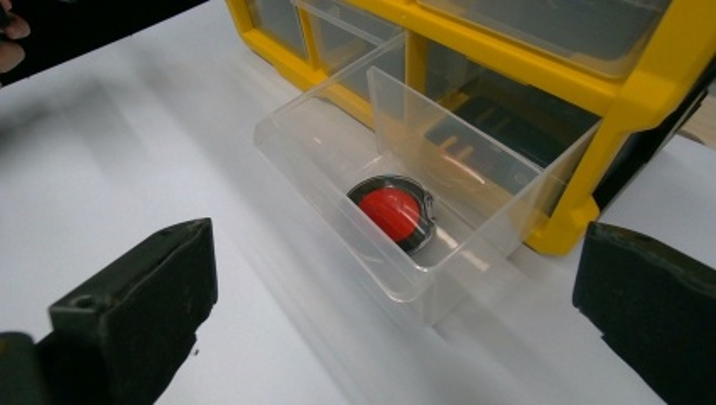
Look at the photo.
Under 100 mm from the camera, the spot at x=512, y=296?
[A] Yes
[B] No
B
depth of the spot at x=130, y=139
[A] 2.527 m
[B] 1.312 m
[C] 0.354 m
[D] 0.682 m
C
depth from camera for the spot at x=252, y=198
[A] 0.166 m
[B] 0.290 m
B
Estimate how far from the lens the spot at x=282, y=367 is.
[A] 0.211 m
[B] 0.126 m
A
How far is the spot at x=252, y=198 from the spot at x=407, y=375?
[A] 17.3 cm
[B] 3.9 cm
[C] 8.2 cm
A
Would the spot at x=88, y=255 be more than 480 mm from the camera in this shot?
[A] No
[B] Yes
A
